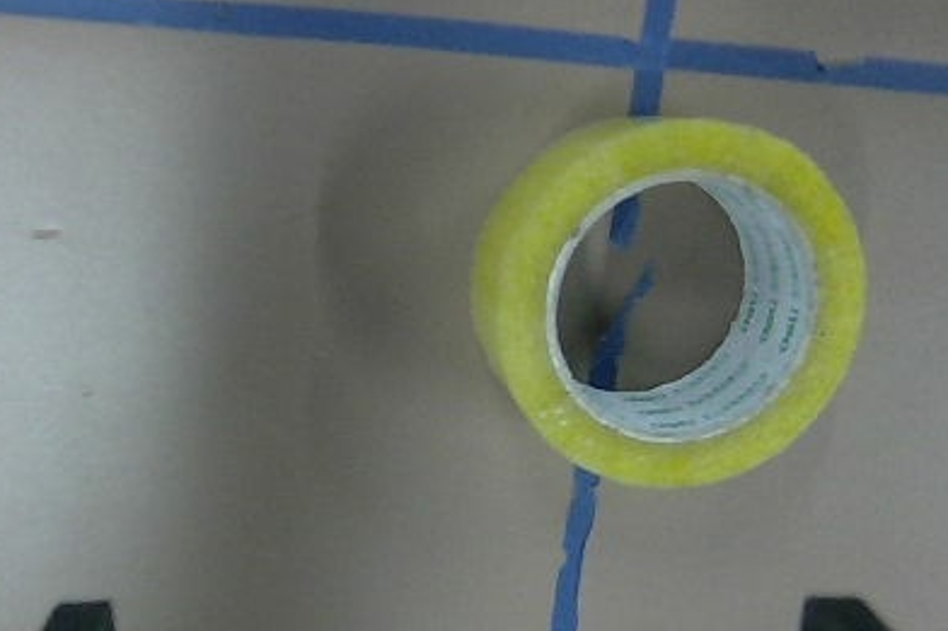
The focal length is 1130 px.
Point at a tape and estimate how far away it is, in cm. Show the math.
Location: (695, 431)
Endpoints: (472, 302), (864, 302)
Apparent span = 864 - 472 = 392 px
Actual span: about 12.3 cm
Distance = focal length * actual span / apparent span = 1130 * 12.3 / 392 = 35.5 cm
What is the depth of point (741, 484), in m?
0.409
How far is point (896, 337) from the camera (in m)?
0.399
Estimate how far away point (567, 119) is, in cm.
37.5
